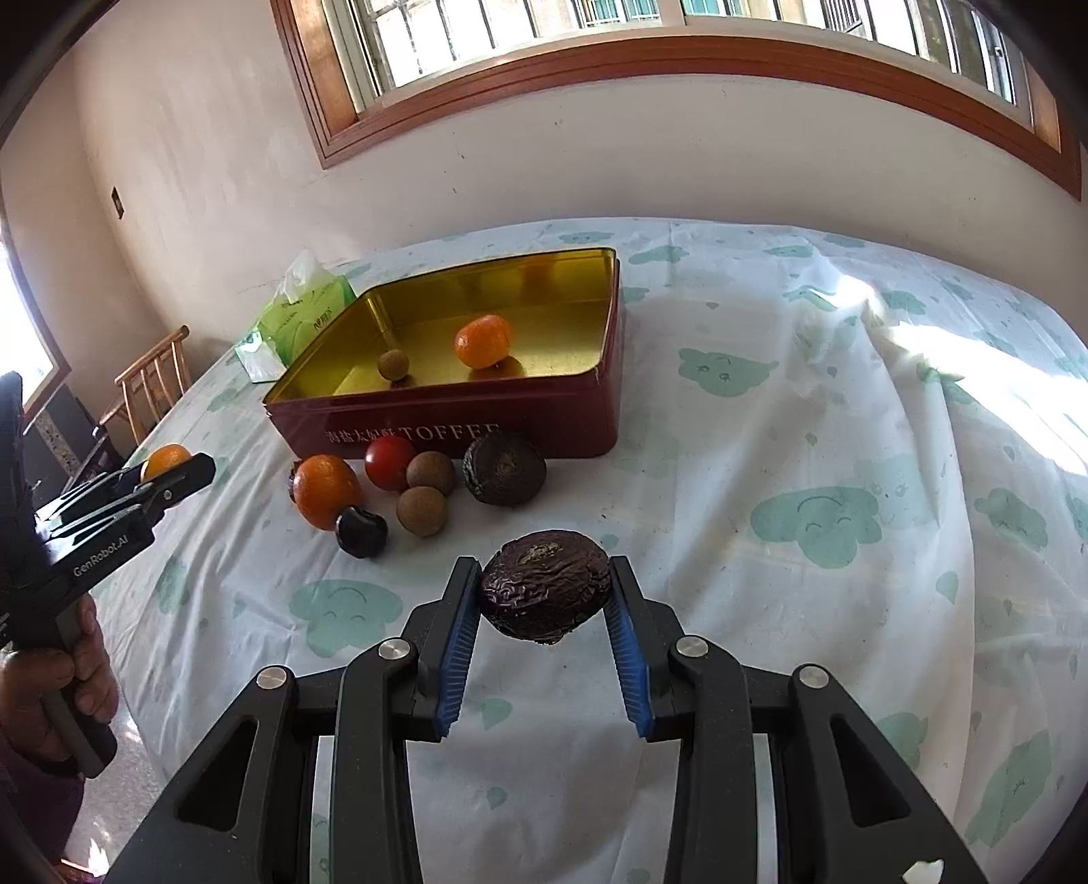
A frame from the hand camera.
To grasp the dark wrinkled fruit near <545, 581>, what opening width is needed?

3.5 centimetres

Is the small dark round fruit near <504, 468>'s width bigger than 1.7 centimetres? Write 1 for yes and 0 for no.

1

As seen in the photo, which lies farther from the camera: the small brown fruit near <421, 508> or the dark wrinkled fruit near <545, 581>?

the small brown fruit

